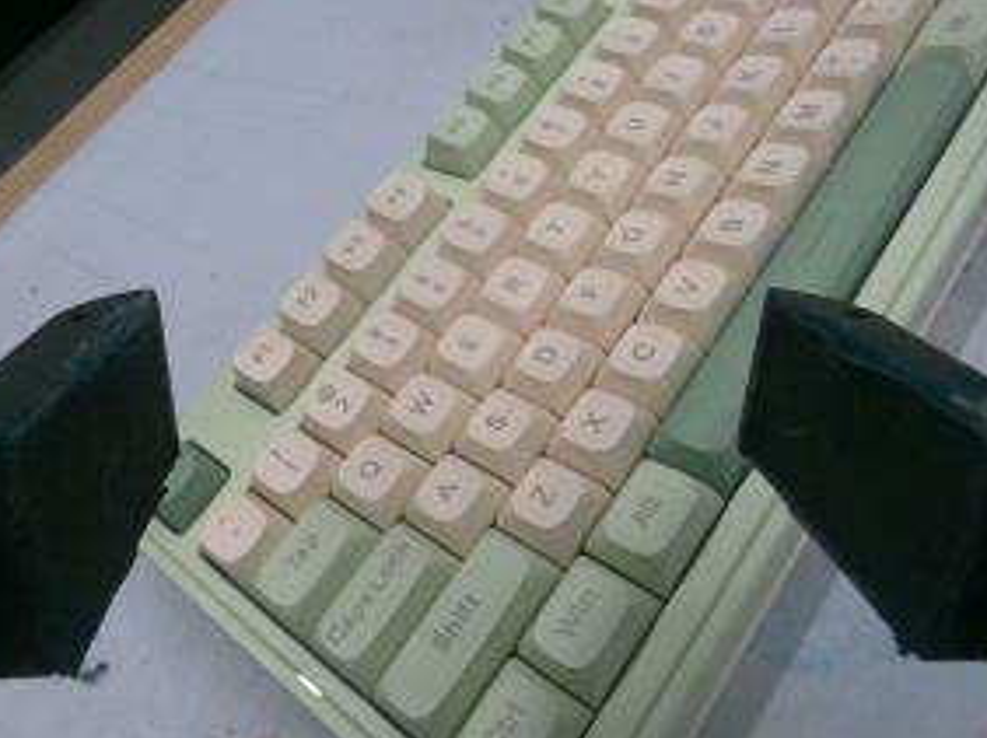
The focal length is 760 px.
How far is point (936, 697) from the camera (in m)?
0.133
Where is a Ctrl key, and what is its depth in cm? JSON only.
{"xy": [526, 725], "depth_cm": 13.0}
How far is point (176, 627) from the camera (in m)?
0.206
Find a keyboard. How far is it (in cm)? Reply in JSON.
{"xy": [474, 526], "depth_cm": 15.6}
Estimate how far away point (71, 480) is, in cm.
7.8
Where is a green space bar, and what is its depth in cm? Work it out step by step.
Position in the image: (831, 250)
Endpoints: (782, 247), (852, 293)
Apparent size = √((852 − 782)² + (293 − 247)²) = 84 px
Real size ≈ 1.7 cm
Distance from the camera = focal length × real size / apparent size = 760 × 1.7 / 84 = 15.4 cm
